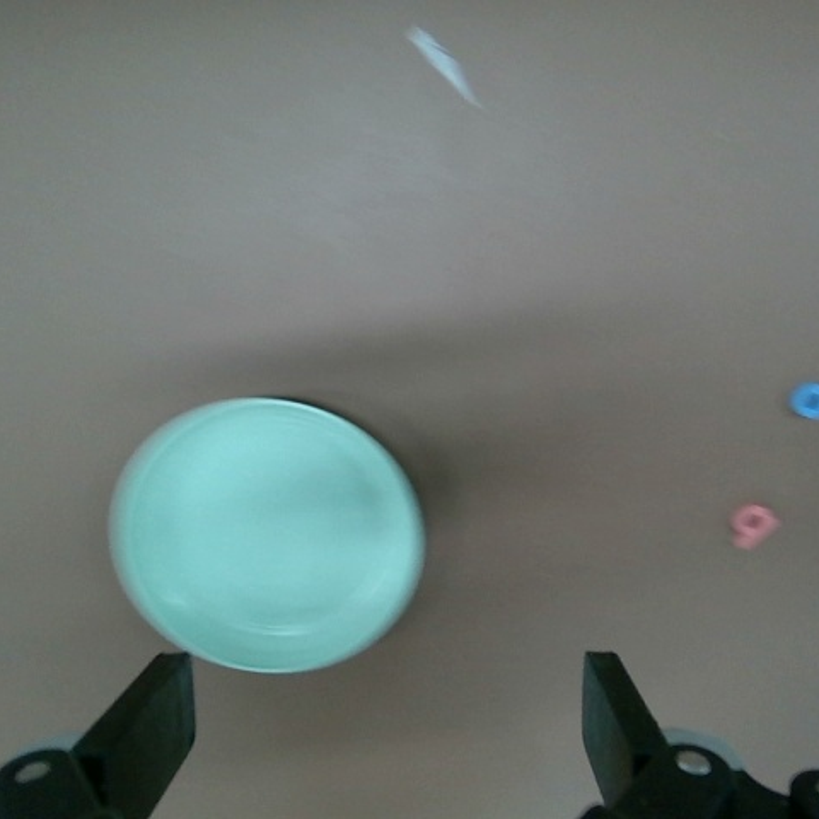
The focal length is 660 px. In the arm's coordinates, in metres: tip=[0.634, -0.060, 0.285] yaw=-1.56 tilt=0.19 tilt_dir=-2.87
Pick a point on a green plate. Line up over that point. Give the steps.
Green plate: pixel (268, 521)
Where the gripper would land: (393, 392)
Offset right in the image ~ -0.090 m
Offset up in the image ~ -0.087 m
Image right, in the arm's axes = (cos(yaw), sin(yaw)) = (cos(-1.56), sin(-1.56)) = (0.011, -1.000)
Image up, in the arm's axes = (-sin(yaw), cos(yaw)) = (1.000, 0.011)
Move = offset right * image right + offset up * image up = -0.090 * (0.011, -1.000) + (-0.087) * (1.000, 0.011) = (-0.088, 0.089) m
New position = tip + move = (0.634, -0.060) + (-0.088, 0.089) = (0.546, 0.029) m
Length of the move = sqrt((-0.088)**2 + 0.089**2) = 0.125 m
Lined up already (within 0.02 m)? 0.125 >= 0.02, so no
